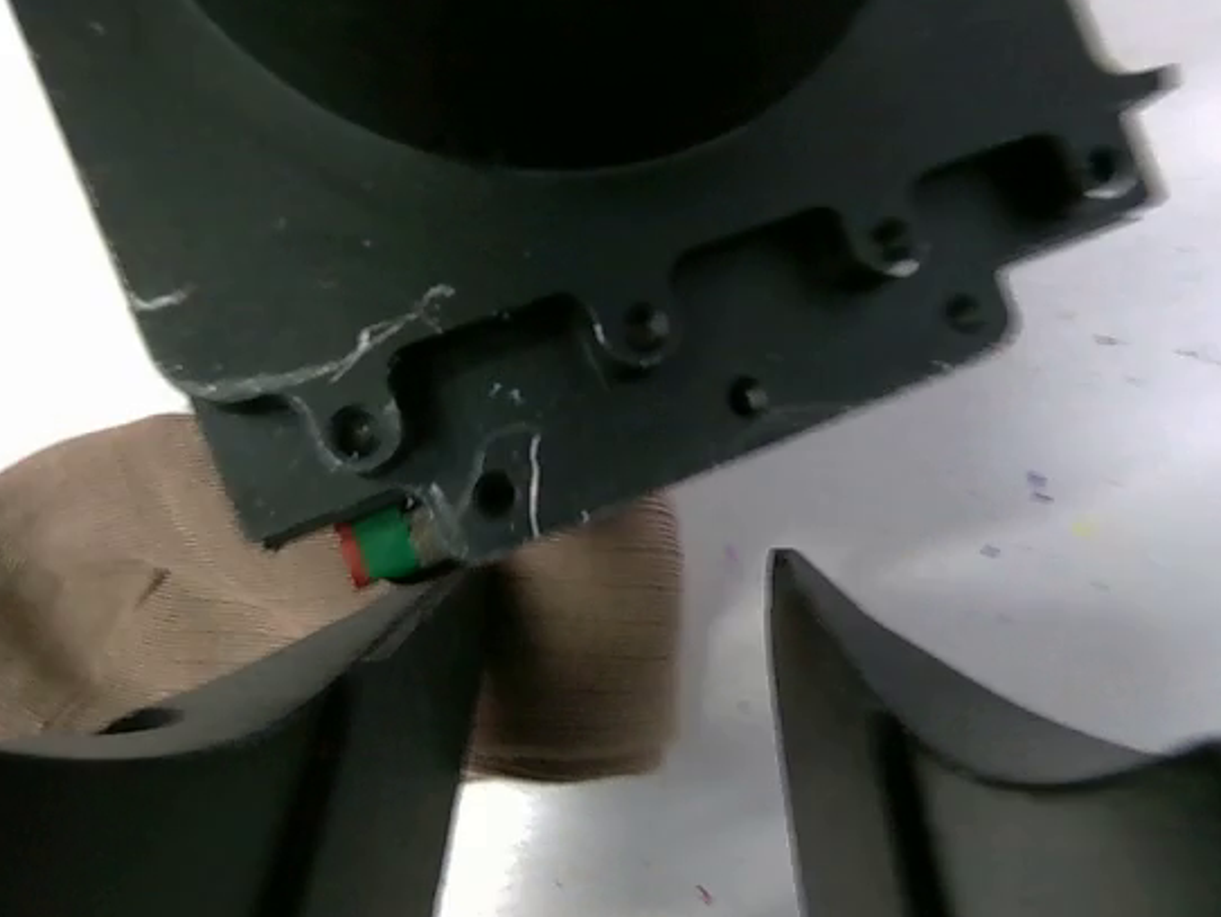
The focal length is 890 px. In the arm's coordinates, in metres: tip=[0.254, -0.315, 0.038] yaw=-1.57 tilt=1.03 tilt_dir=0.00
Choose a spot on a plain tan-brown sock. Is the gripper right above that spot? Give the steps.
Plain tan-brown sock: at (109, 586)
Going straight down, the gripper lands at: (628, 561)
Error right in the picture ≈ -0.100 m
Error up in the picture ≈ -0.006 m
Picture right, in the arm's axes = (cos(yaw), sin(yaw)) = (cos(-1.57), sin(-1.57)) = (0.001, -1.000)
Picture up, in the arm's axes = (-sin(yaw), cos(yaw)) = (1.000, 0.001)
Move = error right × picture right + error up × picture up = -0.100 × (0.001, -1.000) + (-0.006) × (1.000, 0.001) = (-0.006, 0.100) m
New position = tip + move = (0.254, -0.315) + (-0.006, 0.100) = (0.248, -0.215) m
Length of the move = √((-0.006)² + 0.100²) = 0.100 m
Lined up (within 0.02 m)? 0.100 ≥ 0.02, so no
